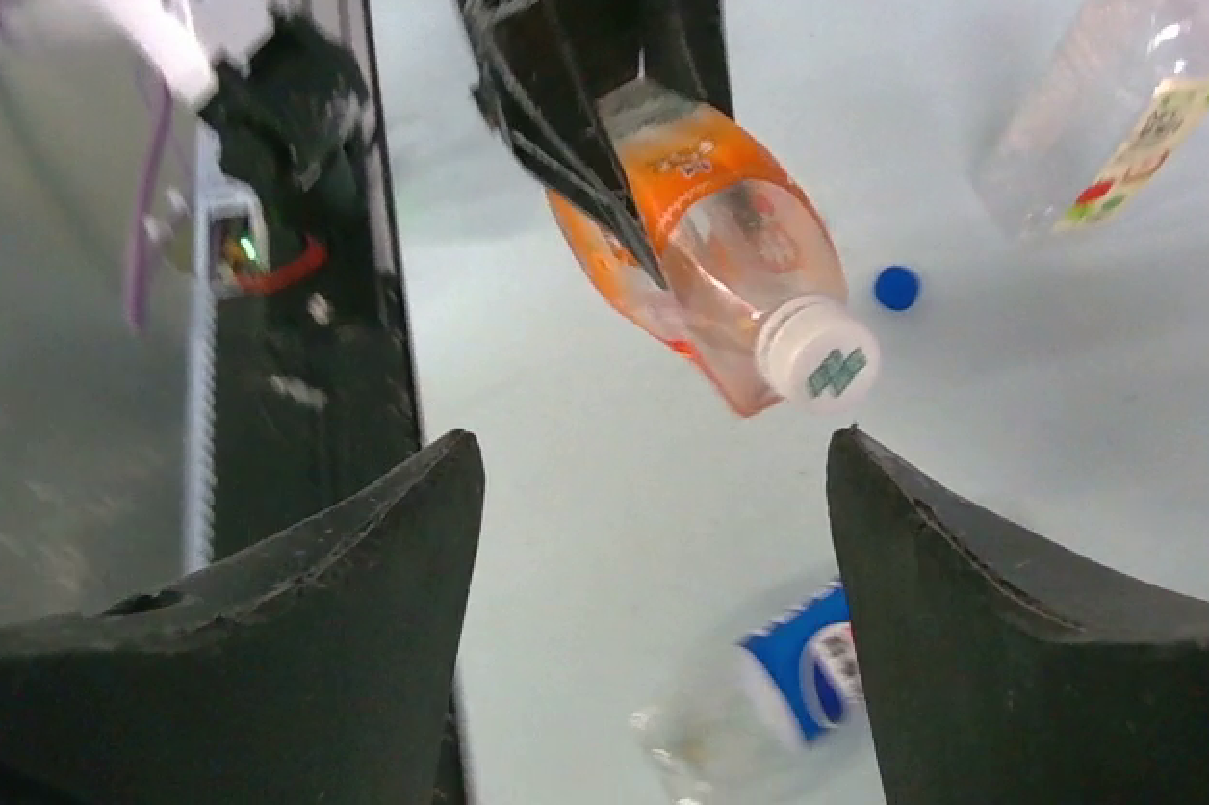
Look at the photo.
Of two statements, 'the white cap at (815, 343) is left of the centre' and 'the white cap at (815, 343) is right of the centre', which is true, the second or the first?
the second

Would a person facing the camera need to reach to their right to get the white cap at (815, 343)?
no

